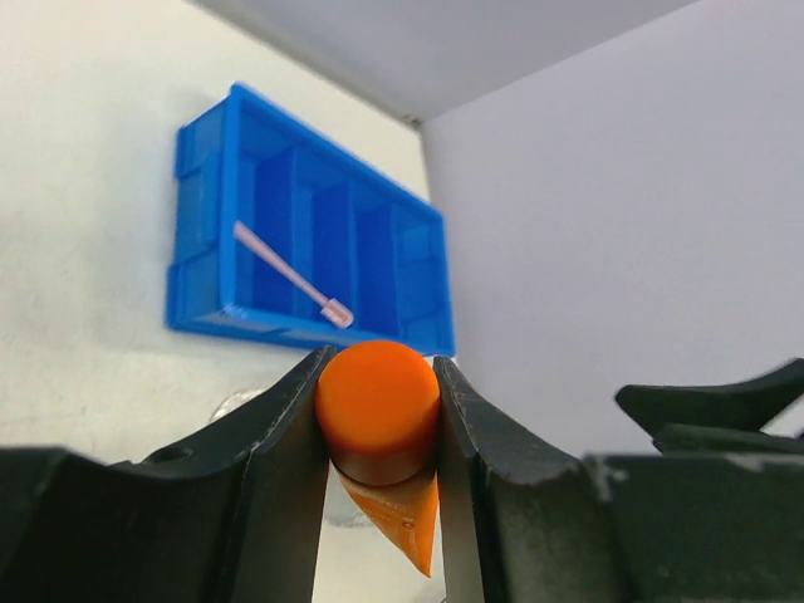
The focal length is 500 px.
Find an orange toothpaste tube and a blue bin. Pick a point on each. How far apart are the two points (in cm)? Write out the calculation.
Orange toothpaste tube: pixel (378, 396), depth ≈ 11.3 cm
Blue bin: pixel (386, 273), depth ≈ 59.5 cm
Difference in the image plane ≈ 6.2 cm
Depth difference = 59.5 - 11.3 = 48.2 cm
Straight-line distance = sqrt(difference in the image plane^2 + depth difference^2) = sqrt(6.2^2 + 48.2^2) = 48.6 cm
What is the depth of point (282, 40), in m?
0.606
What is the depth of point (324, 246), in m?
0.546
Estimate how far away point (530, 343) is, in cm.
78.4
